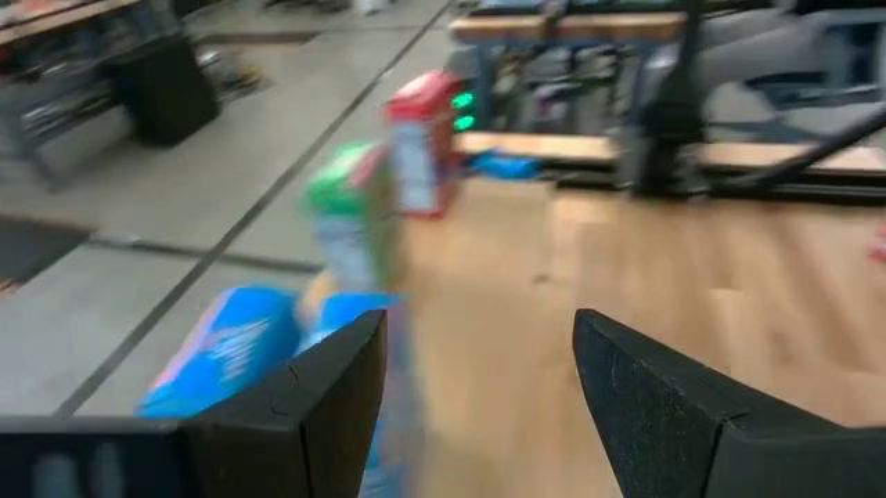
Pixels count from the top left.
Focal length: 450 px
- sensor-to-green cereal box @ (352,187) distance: 293mm.
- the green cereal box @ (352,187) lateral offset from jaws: 72mm to the left.
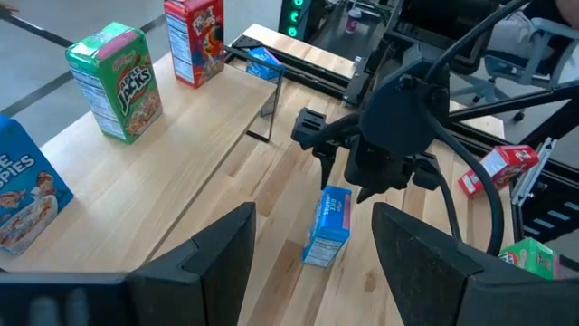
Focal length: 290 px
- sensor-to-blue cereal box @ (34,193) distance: 272mm.
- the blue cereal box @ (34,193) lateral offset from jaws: 252mm to the left.
